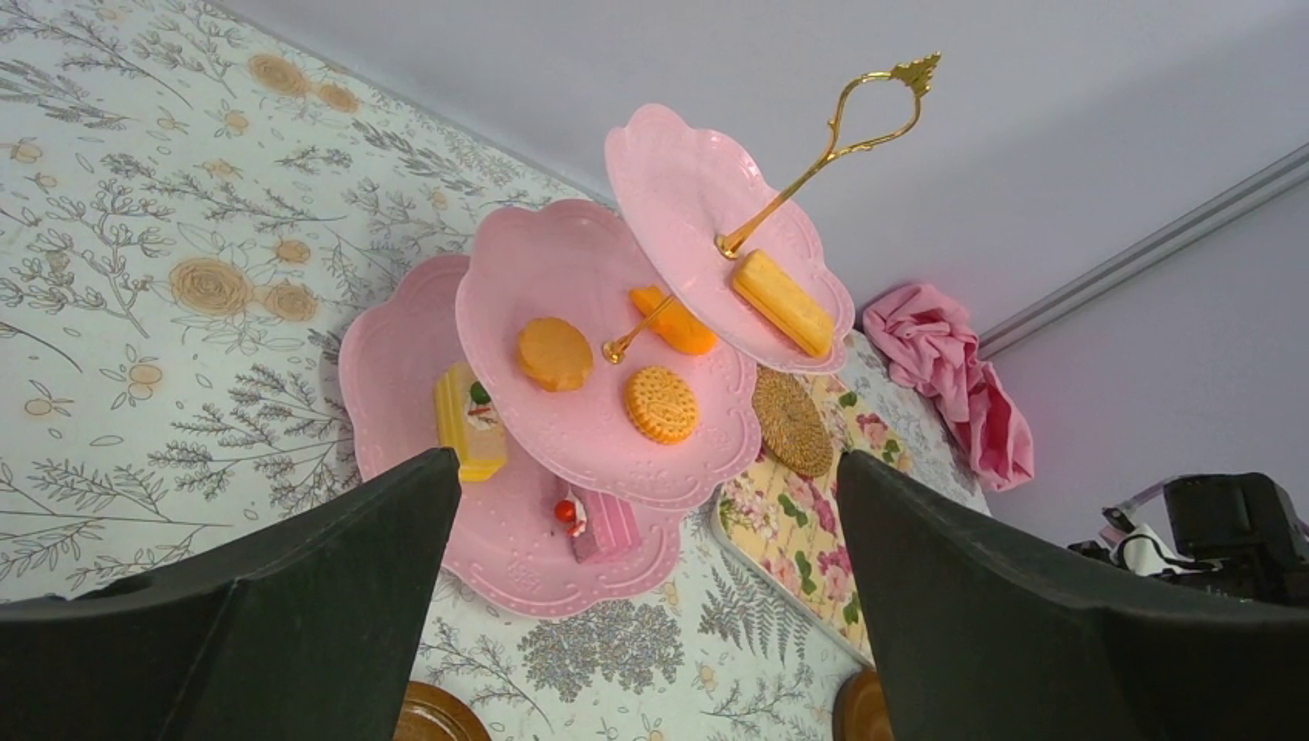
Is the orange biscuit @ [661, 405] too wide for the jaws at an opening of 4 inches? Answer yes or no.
No
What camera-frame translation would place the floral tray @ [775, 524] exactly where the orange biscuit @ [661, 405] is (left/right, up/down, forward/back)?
Left: 3.8 inches, up: 4.3 inches and back: 7.3 inches
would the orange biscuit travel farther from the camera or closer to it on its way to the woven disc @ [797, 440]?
Farther
